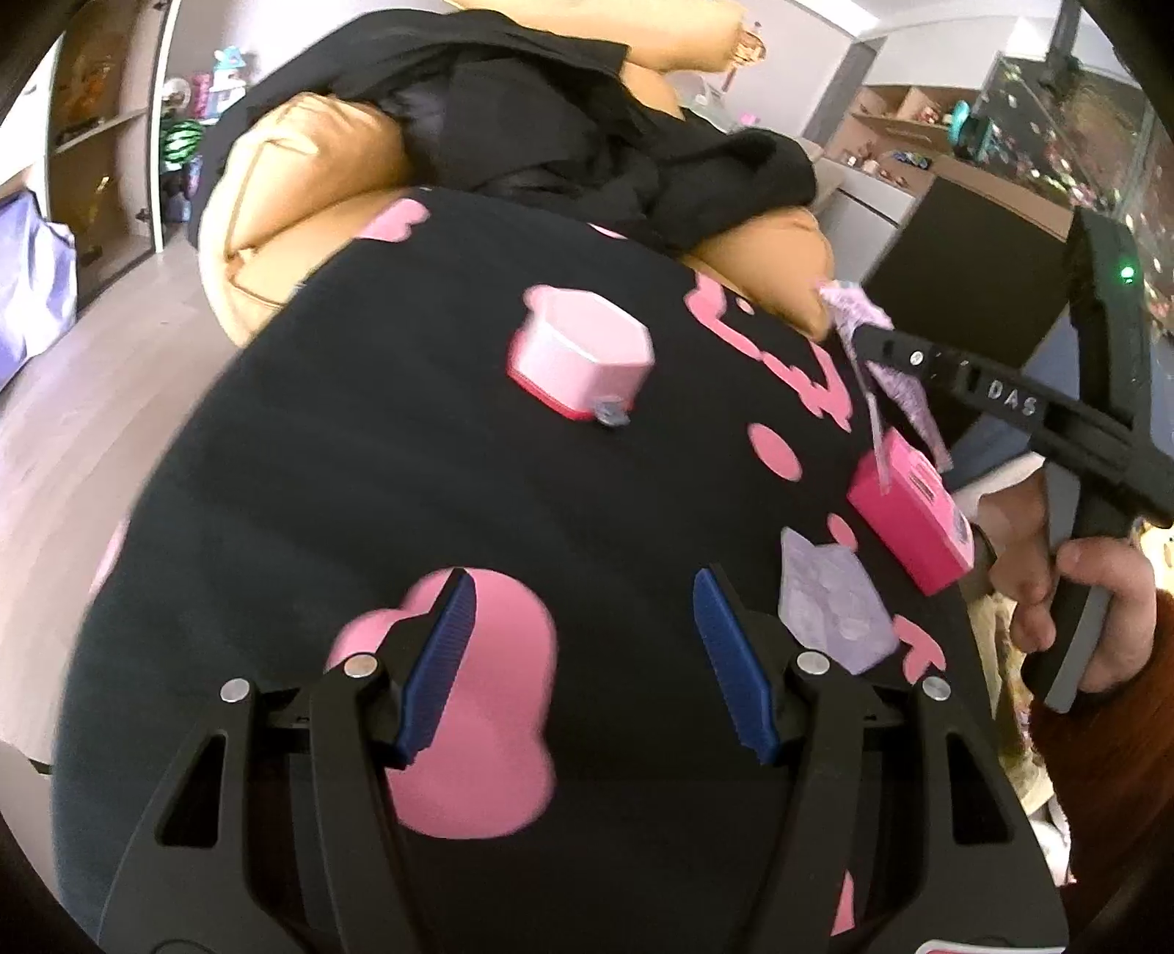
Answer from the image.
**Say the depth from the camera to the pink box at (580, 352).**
0.193 metres

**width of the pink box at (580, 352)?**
0.063 metres

